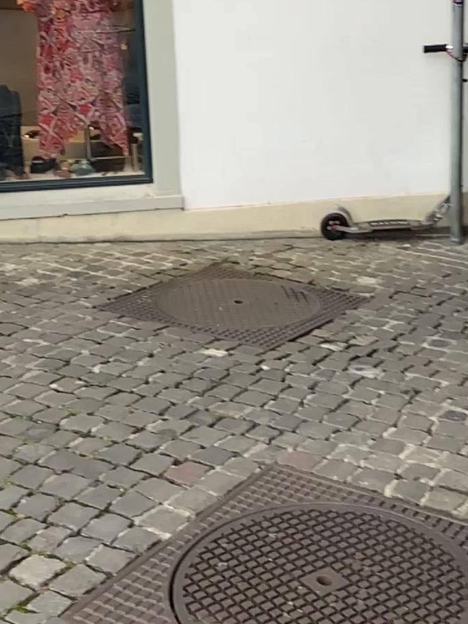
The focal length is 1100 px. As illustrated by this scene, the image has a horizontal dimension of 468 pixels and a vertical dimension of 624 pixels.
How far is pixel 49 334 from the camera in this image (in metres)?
3.99

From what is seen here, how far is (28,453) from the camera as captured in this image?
10.0ft

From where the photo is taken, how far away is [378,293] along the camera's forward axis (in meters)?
4.61

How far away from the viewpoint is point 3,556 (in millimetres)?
2579

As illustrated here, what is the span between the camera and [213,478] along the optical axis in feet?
9.58

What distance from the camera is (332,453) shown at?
10.0 ft

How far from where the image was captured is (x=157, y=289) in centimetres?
463
